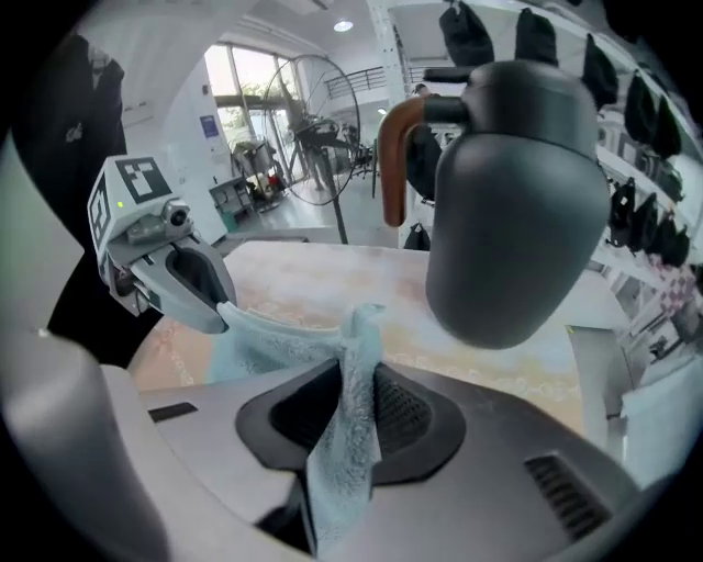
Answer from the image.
Question: Which has the larger depth value, the surface at x=265, y=232 or the surface at x=367, y=419?
Answer: surface at x=265, y=232

Question: Who is nearer to the camera, the surface at x=392, y=338 or the surface at x=445, y=157?
Answer: surface at x=445, y=157

Question: How far off is the surface at x=335, y=372 from whoever took this picture (m)?
Answer: 0.094

Question: What's the straight distance from the surface at x=265, y=232 over to the surface at x=302, y=317 (m)?
Answer: 2.297

Question: i need the depth for the surface at x=302, y=317
(in m)
Answer: 0.206

Question: Can you estimate how far the surface at x=445, y=157 is from the surface at x=367, y=419 (m)?
Answer: 0.187

Question: What depth does the camera see the surface at x=458, y=147 at (m)?
Answer: 0.081

